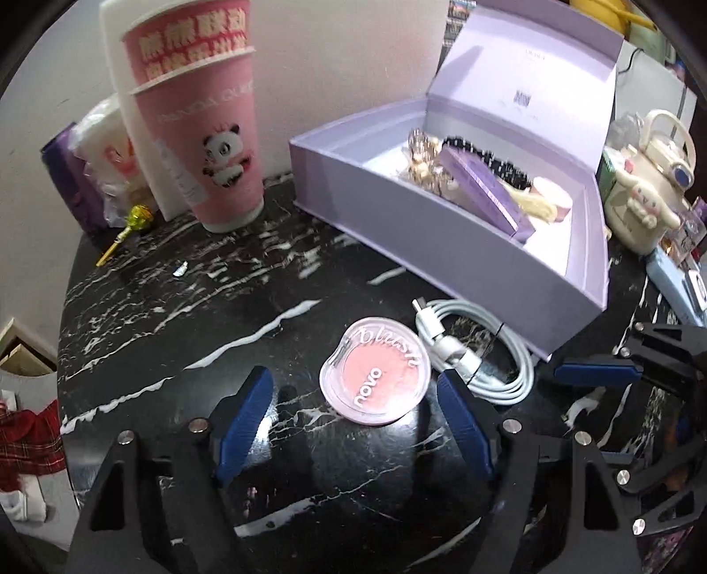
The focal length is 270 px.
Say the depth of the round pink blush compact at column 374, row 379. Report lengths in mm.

126

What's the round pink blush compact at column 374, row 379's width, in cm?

4.9

